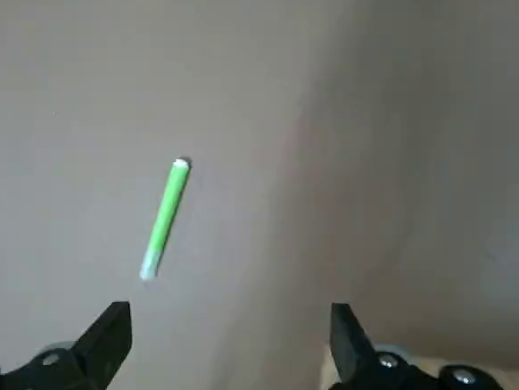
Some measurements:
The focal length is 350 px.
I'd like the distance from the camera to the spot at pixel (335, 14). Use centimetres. about 30.9 centimetres
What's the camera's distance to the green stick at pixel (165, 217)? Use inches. about 13.3 inches
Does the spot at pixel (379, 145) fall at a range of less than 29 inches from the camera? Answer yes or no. yes
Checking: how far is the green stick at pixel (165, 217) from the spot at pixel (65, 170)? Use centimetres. about 11.4 centimetres
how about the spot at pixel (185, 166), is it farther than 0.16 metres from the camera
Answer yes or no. yes
